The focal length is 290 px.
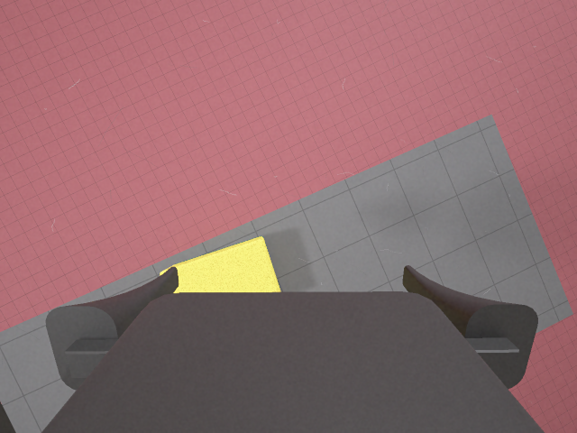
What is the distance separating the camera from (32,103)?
266 millimetres

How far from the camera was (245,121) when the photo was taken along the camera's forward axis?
0.282 metres

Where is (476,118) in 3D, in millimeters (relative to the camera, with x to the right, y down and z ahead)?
(193, -101, 301)

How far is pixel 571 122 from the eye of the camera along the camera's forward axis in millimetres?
310

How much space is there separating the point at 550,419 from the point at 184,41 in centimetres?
53.5

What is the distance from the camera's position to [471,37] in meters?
0.300

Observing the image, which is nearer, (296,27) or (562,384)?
(296,27)

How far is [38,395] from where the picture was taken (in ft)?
0.875

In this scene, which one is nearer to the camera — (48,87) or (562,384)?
(48,87)

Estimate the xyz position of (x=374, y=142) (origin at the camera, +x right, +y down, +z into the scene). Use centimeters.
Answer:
(8.6, -7.3, 29.2)

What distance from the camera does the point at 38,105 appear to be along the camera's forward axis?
0.875ft

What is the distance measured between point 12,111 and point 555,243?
54.7cm

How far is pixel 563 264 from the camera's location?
0.310m

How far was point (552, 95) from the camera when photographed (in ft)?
1.010

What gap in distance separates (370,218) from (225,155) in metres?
0.154

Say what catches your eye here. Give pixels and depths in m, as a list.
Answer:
- sponge (229,270): 0.240 m

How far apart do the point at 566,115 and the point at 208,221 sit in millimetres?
387
